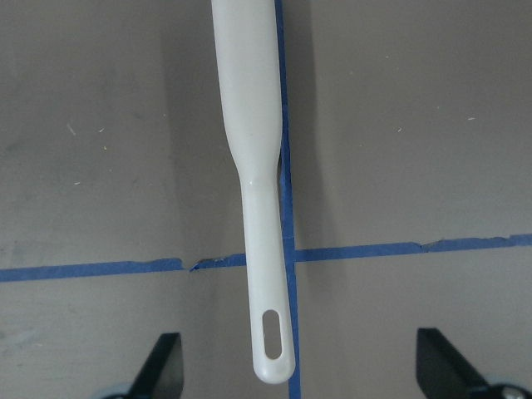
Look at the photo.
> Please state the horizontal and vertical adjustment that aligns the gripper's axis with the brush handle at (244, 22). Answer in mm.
27 mm to the left; 158 mm up
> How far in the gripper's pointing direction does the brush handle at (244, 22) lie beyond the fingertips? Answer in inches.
~3.6 in
